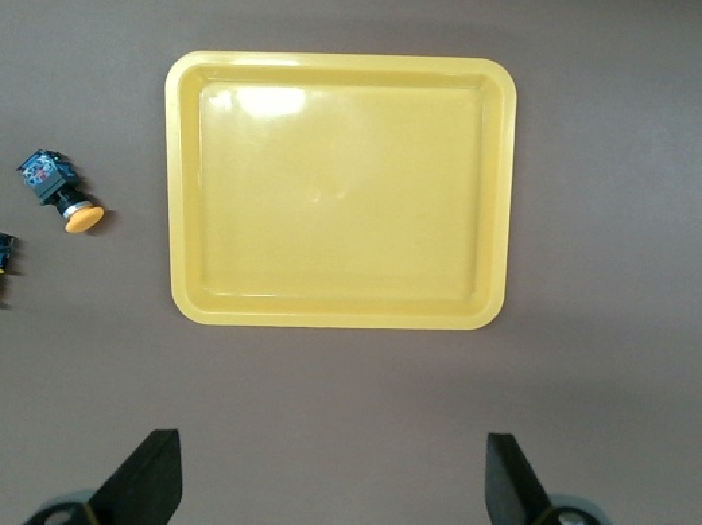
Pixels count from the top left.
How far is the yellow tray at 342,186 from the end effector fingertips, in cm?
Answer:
39.2
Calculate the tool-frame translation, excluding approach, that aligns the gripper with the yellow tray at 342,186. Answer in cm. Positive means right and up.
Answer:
[-1.6, 8.6]
